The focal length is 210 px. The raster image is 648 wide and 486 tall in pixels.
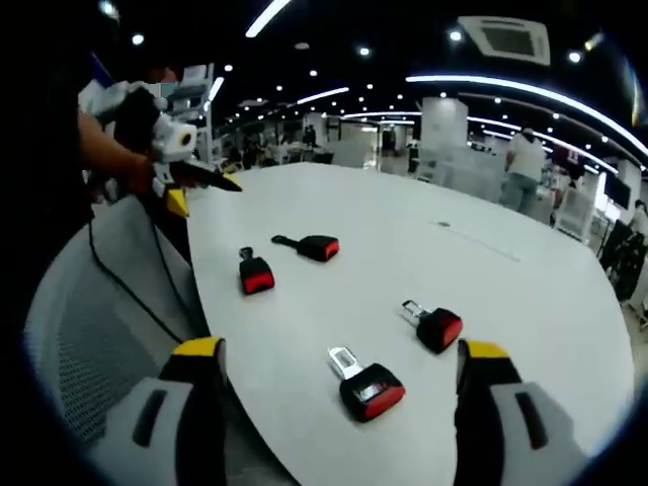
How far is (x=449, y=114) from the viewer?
366.0 cm

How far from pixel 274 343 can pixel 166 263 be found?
0.251m

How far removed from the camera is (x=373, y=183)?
3.352 feet

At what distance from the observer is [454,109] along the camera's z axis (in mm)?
3525

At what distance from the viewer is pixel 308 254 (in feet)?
1.320

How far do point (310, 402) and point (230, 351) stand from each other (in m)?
0.114

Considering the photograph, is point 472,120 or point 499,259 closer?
point 499,259

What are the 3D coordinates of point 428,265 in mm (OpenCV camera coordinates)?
(185, 35, 373)

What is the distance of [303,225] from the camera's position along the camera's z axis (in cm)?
54.7

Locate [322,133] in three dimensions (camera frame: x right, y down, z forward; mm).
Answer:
(-251, -3464, 5824)

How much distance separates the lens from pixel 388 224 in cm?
54.8

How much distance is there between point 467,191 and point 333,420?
4.343 feet

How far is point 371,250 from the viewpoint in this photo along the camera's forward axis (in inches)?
16.85

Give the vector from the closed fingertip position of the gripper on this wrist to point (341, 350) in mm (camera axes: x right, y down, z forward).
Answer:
(8, 52, 89)

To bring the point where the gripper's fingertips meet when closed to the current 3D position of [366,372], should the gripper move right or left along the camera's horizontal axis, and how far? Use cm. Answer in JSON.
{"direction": "right", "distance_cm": 2.9}

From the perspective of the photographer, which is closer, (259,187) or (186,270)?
(186,270)

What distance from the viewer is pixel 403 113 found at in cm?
500.2

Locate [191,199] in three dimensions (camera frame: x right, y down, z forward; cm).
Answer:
(-69.3, -23.6, 88.4)

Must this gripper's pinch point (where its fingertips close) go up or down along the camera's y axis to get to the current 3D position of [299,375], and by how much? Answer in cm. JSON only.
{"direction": "down", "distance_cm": 7.3}

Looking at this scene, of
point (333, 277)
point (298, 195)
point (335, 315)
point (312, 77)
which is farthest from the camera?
point (312, 77)

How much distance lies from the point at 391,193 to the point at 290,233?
0.519 metres

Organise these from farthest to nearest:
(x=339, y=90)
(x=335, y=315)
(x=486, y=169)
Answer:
(x=339, y=90) > (x=486, y=169) > (x=335, y=315)

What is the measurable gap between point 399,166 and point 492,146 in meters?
3.029

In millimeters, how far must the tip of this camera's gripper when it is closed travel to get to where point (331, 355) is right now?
103

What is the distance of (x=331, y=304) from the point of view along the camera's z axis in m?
0.294

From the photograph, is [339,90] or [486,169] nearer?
[486,169]

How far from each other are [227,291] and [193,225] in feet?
1.314
